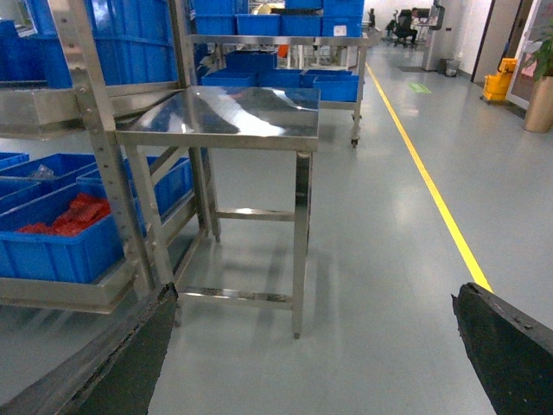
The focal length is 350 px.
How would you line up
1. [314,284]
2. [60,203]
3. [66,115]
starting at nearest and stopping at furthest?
[66,115]
[60,203]
[314,284]

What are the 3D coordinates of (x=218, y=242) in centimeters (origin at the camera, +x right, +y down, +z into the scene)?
(-33.5, 14.3, 181.9)

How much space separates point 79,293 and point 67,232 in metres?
0.259

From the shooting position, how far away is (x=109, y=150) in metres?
0.902

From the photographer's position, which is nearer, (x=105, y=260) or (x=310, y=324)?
(x=105, y=260)

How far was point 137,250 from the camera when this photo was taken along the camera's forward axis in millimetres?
1080

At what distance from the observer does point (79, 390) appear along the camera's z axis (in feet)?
0.205

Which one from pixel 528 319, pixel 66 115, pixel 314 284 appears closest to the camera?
pixel 528 319

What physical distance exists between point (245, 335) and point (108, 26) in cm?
114.1

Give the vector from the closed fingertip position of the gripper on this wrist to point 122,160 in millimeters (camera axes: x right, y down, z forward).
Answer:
(-453, -176, 859)

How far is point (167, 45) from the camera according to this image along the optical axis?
1338 millimetres

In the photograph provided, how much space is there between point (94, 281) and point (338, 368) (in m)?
0.830

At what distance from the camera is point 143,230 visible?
1113mm

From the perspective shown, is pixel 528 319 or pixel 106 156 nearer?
pixel 528 319

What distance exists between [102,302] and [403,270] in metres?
1.253

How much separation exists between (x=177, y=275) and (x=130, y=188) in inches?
20.39

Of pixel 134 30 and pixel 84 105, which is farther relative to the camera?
pixel 134 30

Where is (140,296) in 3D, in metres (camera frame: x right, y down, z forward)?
(-0.483, 0.279, 1.180)

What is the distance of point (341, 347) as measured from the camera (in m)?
1.251

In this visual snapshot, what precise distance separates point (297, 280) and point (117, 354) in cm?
106.3

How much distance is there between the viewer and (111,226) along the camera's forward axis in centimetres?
108.6

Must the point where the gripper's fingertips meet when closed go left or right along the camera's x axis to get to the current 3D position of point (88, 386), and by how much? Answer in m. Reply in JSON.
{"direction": "left", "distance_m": 0.045}

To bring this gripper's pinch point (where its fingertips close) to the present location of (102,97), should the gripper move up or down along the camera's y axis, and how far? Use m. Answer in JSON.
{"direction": "up", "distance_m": 0.317}

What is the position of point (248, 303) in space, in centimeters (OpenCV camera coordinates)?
(-11.6, 30.3, 119.6)

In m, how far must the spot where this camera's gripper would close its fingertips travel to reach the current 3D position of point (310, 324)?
1.310

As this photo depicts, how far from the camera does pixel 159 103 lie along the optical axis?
119.1cm

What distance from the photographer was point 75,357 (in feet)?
0.228
